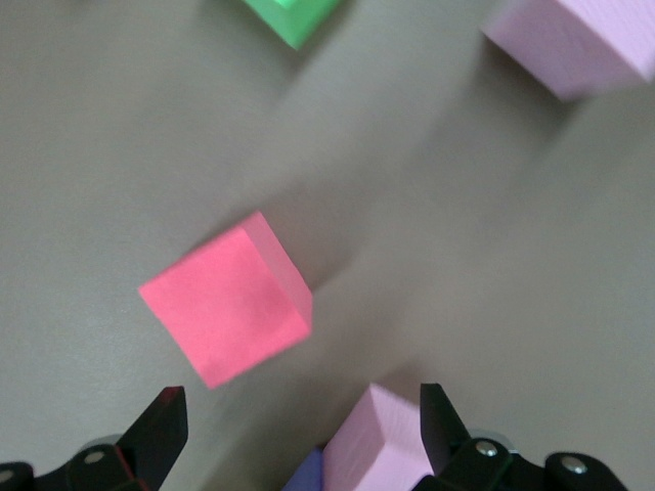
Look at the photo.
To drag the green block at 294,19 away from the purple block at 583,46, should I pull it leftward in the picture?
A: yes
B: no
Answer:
A: yes
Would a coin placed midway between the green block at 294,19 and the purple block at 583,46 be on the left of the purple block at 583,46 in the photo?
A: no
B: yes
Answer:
B: yes
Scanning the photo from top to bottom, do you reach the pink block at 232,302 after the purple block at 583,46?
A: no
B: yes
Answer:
B: yes
